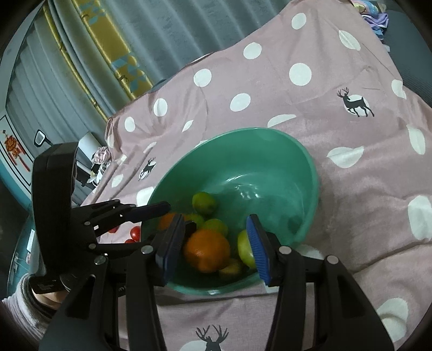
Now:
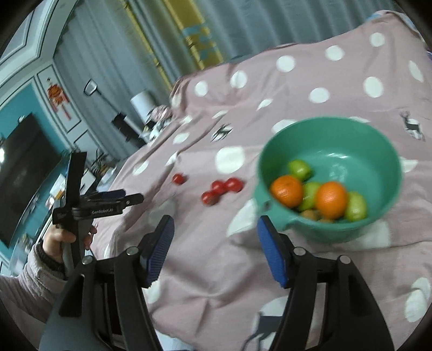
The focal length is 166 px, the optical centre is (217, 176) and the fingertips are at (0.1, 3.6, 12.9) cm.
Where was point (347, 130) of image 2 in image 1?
[252, 142]
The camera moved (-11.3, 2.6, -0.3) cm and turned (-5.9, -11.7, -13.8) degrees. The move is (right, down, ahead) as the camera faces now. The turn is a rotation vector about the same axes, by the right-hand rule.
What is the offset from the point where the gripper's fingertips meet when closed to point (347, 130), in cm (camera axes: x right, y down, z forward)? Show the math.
In image 1: (252, 142)
Lens distortion: too large to triangulate
Estimated depth ≈ 20.5 cm
Right of the camera ≈ 21.6 cm
Down from the camera ≈ -7.6 cm
From the fingertips = (right, down, depth) − fingertips = (21.6, -7.6, 20.5) − (0.1, 3.6, 12.9) = (21.5, -11.2, 7.6) cm
Would closing now pinch that exact spot? no
